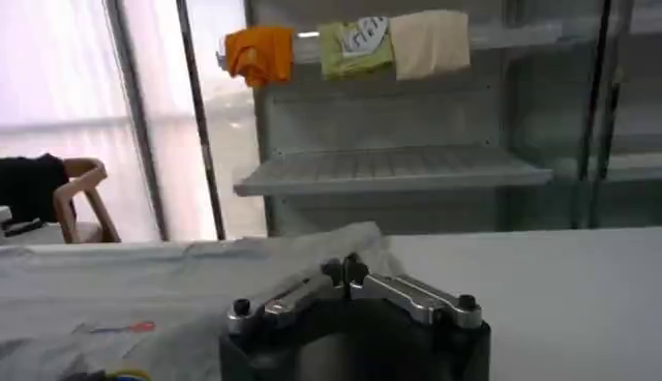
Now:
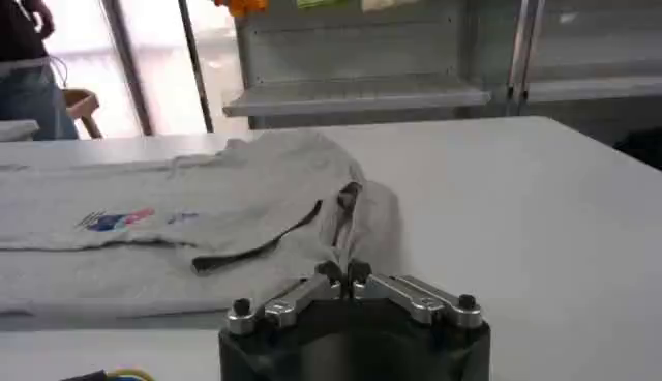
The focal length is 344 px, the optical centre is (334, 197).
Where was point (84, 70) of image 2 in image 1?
[98, 141]
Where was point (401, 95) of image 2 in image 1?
[443, 173]
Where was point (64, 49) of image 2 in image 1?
[81, 120]
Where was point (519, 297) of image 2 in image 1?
out of view
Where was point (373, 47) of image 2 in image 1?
[404, 116]
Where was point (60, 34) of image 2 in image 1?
[79, 106]
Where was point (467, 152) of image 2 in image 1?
[624, 313]
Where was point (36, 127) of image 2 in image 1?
[5, 217]
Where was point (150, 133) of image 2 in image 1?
[159, 204]
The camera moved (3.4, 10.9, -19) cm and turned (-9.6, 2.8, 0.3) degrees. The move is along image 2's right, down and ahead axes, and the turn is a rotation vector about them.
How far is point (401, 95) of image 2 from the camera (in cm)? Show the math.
In image 1: (443, 173)
Lens distortion: small
Corrected for the turn = (443, 173) rotated by (9.6, -2.8, -0.3) degrees = (427, 114)
Shift in x = 427 - 401 = 26 px
Pixels from centre = 427 - 334 = 93 px
Depth = (focal length × move right - pixels from centre × move ahead) / shift = (344 × 3.4 - 93 × (-19)) / 26 = (1169.6 - (-1767)) / 26 = 2936.6 / 26 = 112.9 cm
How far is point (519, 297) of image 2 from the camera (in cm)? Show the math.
In image 1: out of view, so can't triangulate
Estimated depth ≈ 23.9 cm
